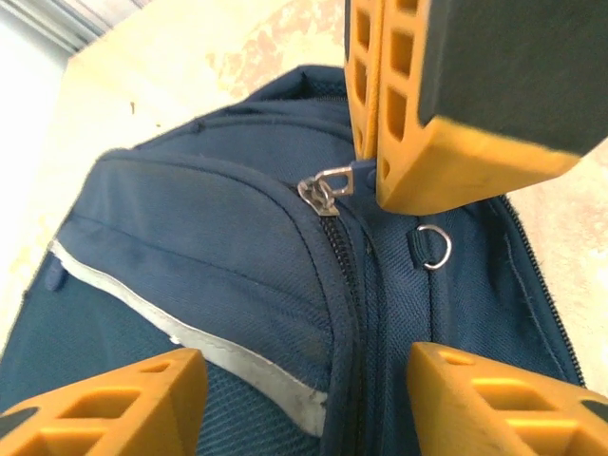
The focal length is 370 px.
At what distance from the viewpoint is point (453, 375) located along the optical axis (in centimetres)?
7.2

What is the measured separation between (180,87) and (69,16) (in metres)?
0.325

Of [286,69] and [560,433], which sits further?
[286,69]

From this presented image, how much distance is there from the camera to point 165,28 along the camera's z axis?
1.430ft

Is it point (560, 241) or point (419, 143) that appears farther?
point (560, 241)

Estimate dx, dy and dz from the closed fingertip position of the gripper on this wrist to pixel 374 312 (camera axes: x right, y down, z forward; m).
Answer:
(0.020, -0.009, 0.019)

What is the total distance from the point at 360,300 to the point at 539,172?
62 mm

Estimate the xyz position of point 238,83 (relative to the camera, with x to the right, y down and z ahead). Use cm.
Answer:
(-5.6, -13.1, 33.7)

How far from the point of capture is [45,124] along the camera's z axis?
555 mm

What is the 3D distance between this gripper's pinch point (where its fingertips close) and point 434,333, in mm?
43

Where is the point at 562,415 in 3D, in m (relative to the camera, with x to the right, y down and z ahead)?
(0.042, 0.030, 0.059)

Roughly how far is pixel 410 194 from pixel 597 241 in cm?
13.8

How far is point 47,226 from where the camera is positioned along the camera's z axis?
0.440m

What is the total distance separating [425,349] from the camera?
0.085 metres

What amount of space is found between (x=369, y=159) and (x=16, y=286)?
0.494m

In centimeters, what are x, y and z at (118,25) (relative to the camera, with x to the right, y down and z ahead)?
(-25.4, -28.2, 51.4)

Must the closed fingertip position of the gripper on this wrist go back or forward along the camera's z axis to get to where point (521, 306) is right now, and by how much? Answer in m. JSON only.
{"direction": "forward", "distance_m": 0.043}

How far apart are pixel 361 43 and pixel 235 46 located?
0.312 metres

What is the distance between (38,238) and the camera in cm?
44.3

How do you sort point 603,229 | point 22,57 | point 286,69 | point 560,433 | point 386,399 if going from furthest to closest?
point 22,57, point 286,69, point 603,229, point 386,399, point 560,433

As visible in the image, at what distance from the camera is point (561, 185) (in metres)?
0.179

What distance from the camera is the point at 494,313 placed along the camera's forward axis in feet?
0.449

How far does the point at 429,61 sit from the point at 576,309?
0.152 m

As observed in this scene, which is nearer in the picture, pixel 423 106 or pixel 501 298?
pixel 423 106

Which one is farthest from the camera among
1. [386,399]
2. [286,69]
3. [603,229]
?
[286,69]

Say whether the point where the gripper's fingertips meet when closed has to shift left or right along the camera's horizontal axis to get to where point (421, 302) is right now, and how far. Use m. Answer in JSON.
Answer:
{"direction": "right", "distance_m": 0.035}

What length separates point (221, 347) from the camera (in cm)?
11.0
